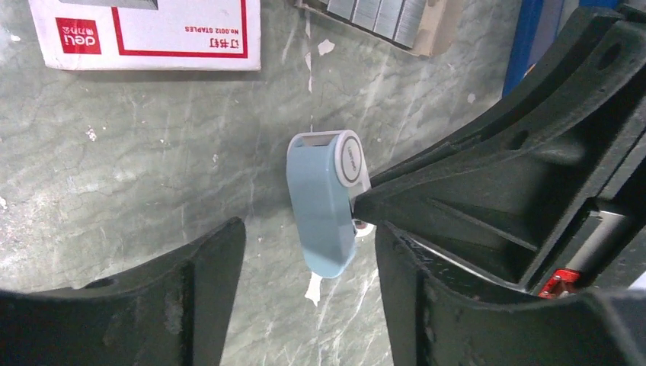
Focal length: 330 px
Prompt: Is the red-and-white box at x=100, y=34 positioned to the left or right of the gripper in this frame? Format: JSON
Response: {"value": "left"}

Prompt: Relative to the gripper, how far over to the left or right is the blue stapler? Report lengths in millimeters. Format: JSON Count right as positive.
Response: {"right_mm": 9}

